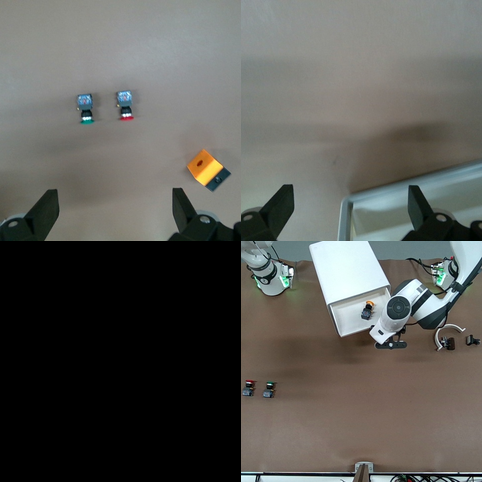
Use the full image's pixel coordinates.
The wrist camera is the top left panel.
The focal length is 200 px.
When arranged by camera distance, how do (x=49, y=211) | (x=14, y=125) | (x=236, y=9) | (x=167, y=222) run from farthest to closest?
(x=167, y=222) → (x=14, y=125) → (x=236, y=9) → (x=49, y=211)

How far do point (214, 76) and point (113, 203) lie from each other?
47.4 centimetres

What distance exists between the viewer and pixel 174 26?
480 mm

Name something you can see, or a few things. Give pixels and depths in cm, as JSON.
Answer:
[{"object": "orange block", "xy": [207, 170], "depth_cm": 48.6}, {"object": "green-capped button", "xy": [85, 107], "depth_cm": 50.5}, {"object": "red-capped button", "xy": [125, 103], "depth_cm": 50.1}]

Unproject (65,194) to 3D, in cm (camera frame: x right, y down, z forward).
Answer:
(-16.7, 22.4, 59.5)

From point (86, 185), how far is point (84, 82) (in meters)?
0.304

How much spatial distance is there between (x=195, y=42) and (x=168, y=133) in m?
0.250

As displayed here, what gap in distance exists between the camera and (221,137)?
1.783ft

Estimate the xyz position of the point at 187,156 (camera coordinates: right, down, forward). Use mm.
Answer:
(197, 103, 558)

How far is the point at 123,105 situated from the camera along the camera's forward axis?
50.2 centimetres

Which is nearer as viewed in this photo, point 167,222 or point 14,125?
point 14,125

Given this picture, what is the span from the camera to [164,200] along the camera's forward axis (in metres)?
0.595

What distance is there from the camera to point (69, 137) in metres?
0.553

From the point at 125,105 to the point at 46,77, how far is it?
0.221 m

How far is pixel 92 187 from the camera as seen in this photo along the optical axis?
58.8 centimetres

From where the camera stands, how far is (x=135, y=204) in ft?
1.966

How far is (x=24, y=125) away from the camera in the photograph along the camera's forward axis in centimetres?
54.8

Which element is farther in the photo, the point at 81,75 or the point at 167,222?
the point at 167,222
